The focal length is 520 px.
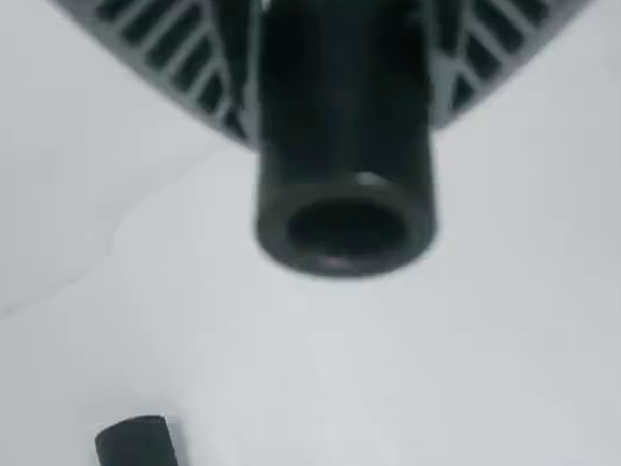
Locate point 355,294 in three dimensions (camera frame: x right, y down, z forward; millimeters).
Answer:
(24, 33, 283)

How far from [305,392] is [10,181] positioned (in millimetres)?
181

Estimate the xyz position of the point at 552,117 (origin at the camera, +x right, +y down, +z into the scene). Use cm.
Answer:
(13.1, -6.3, 28.5)

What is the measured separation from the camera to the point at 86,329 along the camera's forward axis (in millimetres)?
257

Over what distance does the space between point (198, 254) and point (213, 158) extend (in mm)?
48

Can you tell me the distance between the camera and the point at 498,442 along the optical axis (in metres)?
0.31

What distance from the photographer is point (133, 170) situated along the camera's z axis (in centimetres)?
24.6

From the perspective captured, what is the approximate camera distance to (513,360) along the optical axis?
30.9cm

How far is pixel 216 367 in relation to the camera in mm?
275

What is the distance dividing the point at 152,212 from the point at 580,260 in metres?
0.24

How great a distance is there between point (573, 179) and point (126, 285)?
24.7 cm

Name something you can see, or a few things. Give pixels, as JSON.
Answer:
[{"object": "black sleeve", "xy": [343, 173]}]

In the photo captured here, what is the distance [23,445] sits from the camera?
0.26 meters

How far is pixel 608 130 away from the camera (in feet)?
0.96

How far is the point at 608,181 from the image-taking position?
30.0cm
